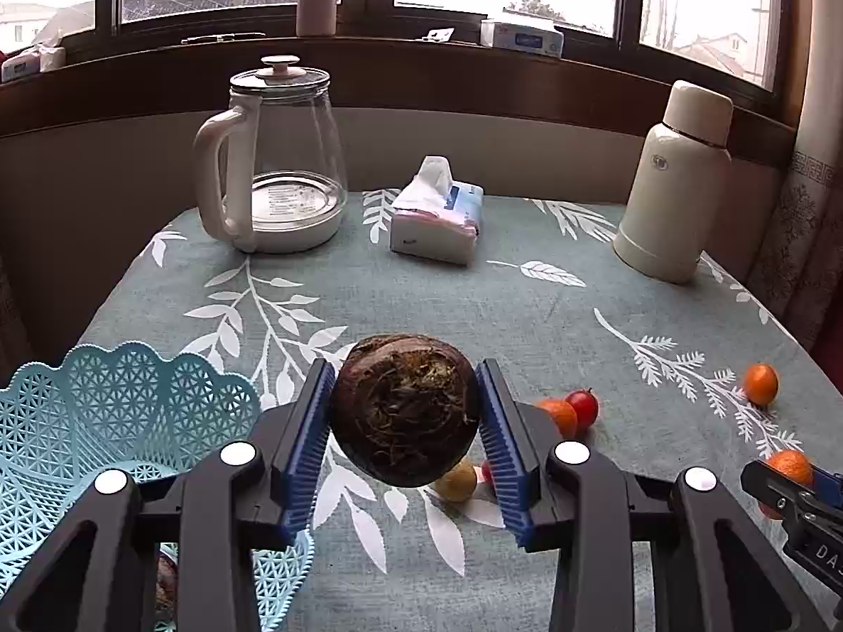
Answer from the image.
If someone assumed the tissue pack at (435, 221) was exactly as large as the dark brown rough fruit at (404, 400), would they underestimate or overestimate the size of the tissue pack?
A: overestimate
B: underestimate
B
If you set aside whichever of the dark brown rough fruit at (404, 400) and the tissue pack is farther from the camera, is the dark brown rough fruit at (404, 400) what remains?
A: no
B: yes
B
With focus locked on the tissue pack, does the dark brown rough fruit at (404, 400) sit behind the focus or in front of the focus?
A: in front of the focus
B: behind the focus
A
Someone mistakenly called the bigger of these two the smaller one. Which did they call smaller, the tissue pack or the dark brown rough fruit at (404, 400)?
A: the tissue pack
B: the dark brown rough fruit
A
